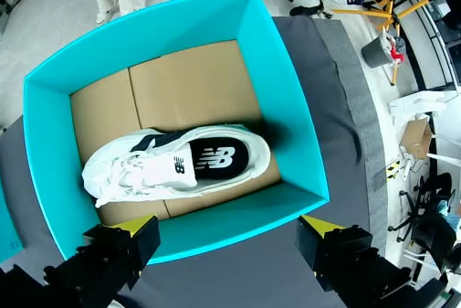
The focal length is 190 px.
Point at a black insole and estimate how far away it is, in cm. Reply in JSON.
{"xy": [221, 156], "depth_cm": 27.8}
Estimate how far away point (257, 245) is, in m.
0.340
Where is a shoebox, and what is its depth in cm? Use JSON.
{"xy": [215, 65], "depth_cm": 31.9}
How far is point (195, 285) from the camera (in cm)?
32.3
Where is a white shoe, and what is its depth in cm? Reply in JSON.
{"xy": [148, 164], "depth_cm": 21.8}
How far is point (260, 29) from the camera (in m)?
0.223
